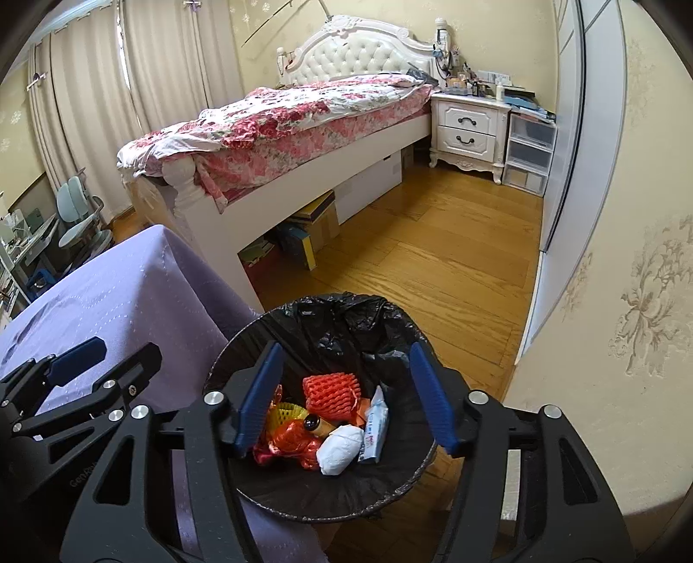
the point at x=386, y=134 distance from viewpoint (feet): 4.1
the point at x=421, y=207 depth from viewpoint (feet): 4.5
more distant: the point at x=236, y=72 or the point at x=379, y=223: point at x=236, y=72
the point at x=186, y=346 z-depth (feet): 0.9
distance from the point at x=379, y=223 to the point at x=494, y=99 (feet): 4.2
